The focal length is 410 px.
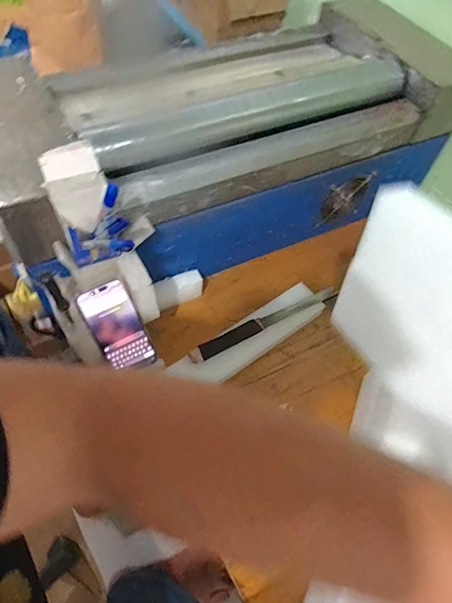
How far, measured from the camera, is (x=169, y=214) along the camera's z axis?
2.153ft

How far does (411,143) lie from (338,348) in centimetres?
43.1

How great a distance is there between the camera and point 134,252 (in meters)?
0.621

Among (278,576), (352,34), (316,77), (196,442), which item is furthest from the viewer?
(352,34)

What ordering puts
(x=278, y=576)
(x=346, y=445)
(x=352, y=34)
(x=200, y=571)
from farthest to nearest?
(x=352, y=34) > (x=200, y=571) > (x=278, y=576) > (x=346, y=445)

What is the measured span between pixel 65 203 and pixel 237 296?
0.388 meters

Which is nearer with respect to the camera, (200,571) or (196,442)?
(196,442)

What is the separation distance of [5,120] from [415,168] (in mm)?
790

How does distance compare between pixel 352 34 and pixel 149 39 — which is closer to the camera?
pixel 352 34

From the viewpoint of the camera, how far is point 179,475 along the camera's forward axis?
211mm

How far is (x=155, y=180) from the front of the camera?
0.624 metres

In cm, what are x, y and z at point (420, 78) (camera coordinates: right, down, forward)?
(35.1, -40.1, 78.6)

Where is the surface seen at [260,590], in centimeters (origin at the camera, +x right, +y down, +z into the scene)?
(4.6, 39.5, 53.6)

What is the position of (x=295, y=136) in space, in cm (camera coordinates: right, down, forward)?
(11.6, -27.7, 71.9)

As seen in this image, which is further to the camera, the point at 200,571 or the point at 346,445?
the point at 200,571

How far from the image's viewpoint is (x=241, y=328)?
2.419 ft

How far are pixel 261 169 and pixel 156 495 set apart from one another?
1.894 feet

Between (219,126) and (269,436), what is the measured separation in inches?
23.40

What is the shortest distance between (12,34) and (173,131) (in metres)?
0.688

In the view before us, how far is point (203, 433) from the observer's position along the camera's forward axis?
0.720ft

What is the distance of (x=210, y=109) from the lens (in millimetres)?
689

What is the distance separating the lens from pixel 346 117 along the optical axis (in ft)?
2.474

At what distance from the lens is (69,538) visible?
0.809 m
